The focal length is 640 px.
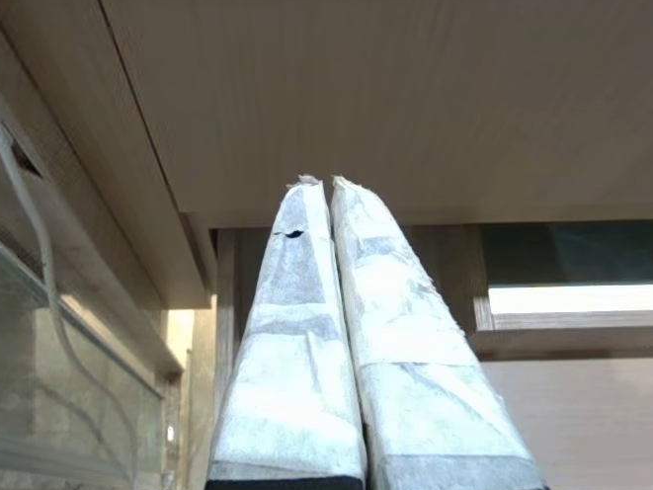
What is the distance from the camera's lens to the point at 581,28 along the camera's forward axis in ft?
1.14

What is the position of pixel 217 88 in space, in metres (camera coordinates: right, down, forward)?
(-0.067, -0.094, 0.374)

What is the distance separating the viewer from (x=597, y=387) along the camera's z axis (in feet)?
2.38

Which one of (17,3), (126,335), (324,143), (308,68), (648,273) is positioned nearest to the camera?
(17,3)

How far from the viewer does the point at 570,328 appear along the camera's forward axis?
2.128 ft

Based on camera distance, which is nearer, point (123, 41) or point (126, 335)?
point (123, 41)

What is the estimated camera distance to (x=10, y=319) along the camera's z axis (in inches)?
15.25

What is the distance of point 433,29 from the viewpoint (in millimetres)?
339

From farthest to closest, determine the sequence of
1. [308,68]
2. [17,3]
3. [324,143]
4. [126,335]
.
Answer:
[126,335], [324,143], [308,68], [17,3]

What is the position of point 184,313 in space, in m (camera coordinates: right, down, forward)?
(-0.189, 0.089, 0.805)

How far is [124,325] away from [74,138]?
28.2 cm

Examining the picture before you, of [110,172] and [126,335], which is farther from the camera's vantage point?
[126,335]

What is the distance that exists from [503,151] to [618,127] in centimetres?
7.7

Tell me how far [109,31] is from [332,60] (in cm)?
12.3

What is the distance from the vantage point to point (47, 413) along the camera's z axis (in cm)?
44.1

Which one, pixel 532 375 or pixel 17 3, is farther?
pixel 532 375

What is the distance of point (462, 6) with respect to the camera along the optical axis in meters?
0.32

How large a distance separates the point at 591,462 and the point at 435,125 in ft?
1.50

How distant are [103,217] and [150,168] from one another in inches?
2.67

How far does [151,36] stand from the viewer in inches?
12.84

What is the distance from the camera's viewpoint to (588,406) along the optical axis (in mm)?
718

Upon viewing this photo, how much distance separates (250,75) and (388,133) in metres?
0.12

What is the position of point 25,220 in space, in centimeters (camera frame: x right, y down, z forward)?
(-19.8, -1.5, 39.3)
